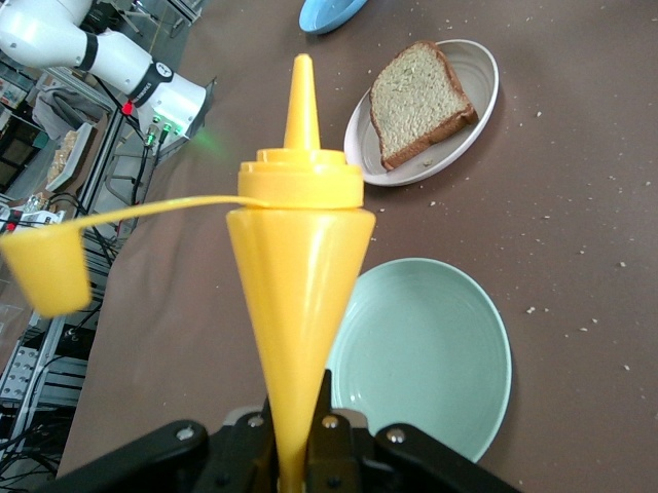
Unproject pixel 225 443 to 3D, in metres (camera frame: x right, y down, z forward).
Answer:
(-0.029, 0.054, 0.109)

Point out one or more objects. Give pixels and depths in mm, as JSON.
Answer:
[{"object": "bottle", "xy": [299, 267], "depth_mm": 104}]

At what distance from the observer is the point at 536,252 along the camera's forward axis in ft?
1.087

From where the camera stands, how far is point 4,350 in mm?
1291

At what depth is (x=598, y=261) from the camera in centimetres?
29.9

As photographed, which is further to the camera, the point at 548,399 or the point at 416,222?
the point at 416,222

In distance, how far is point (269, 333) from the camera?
108 mm

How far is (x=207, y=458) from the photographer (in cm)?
10.6

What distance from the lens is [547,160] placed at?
0.359m

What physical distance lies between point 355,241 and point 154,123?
3.296ft

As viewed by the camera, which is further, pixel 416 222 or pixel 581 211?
pixel 416 222

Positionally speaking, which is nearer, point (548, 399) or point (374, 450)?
point (374, 450)

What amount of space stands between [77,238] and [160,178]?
38.68 inches

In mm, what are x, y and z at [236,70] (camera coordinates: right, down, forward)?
(-230, -433, 962)

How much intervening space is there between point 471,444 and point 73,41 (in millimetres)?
960

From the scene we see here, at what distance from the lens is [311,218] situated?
10.3 centimetres

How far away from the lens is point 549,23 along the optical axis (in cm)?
41.9

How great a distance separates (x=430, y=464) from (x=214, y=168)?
2.592ft
